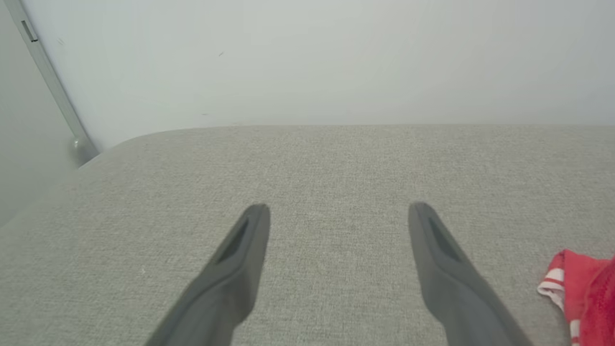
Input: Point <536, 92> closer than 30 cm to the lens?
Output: no
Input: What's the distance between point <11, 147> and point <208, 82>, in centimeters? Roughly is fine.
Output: approximately 35 cm
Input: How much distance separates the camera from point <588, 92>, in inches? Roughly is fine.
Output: approximately 20 in
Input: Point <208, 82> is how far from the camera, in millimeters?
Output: approximately 677 mm
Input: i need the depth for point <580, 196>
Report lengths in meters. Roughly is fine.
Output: approximately 0.25 m
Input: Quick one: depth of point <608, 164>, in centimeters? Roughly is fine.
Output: approximately 28 cm
